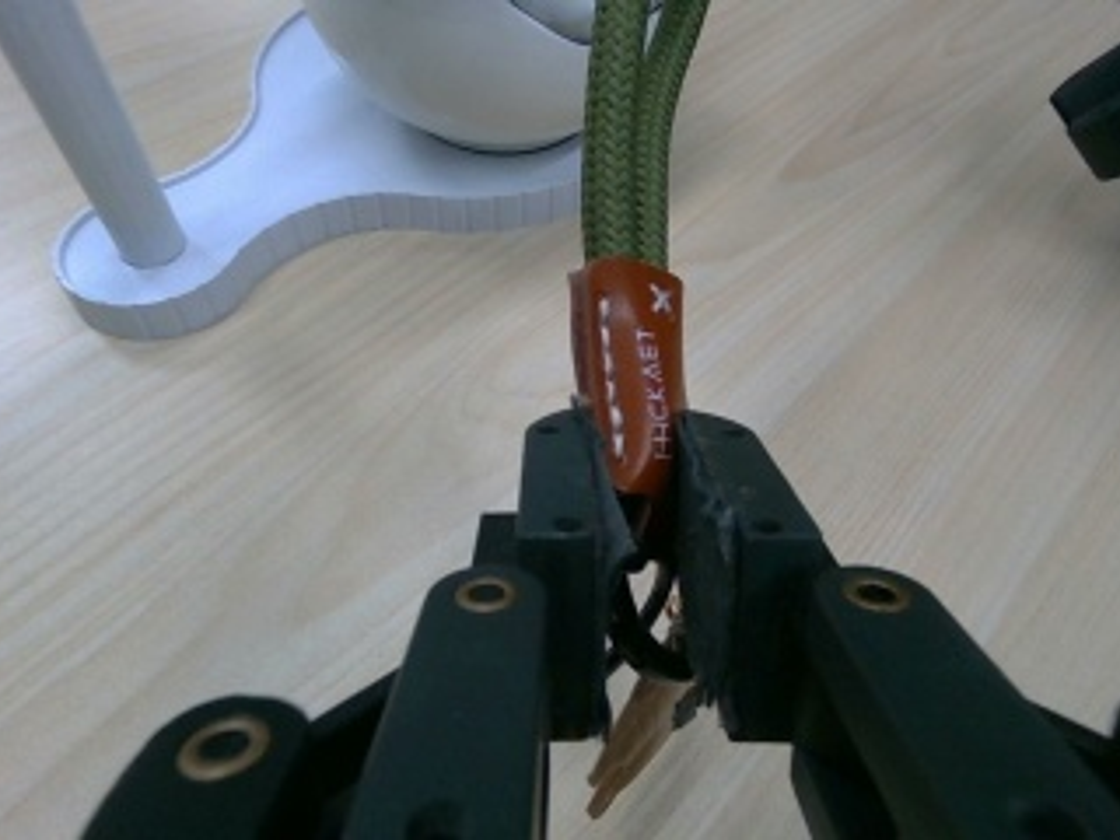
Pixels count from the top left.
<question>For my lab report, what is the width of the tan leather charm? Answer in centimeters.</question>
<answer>1.4</answer>
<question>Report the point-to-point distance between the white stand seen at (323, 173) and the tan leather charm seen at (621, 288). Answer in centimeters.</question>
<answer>19.8</answer>
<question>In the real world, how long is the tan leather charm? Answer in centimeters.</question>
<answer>3.1</answer>
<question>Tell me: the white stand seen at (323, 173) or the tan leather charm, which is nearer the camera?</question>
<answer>tan leather charm</answer>
